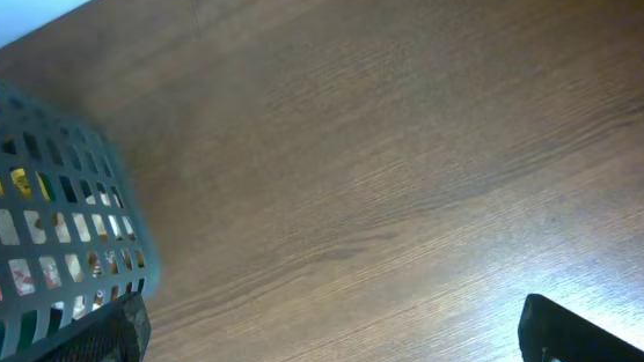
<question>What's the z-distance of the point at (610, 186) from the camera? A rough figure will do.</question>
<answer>Along the camera's viewing axis, the point at (610, 186) is 37 centimeters out.</answer>
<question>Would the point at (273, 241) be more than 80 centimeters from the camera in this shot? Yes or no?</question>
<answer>No</answer>
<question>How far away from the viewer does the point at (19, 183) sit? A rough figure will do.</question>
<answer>In this image, the depth of the point at (19, 183) is roughly 27 centimeters.</answer>
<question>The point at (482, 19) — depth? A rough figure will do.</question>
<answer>From where the picture was taken, the point at (482, 19) is about 40 centimeters away.</answer>
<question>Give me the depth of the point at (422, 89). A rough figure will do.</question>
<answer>Along the camera's viewing axis, the point at (422, 89) is 41 centimeters out.</answer>
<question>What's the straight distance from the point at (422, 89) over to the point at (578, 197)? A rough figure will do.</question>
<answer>In the real scene, the point at (422, 89) and the point at (578, 197) are separated by 19 centimeters, point to point.</answer>
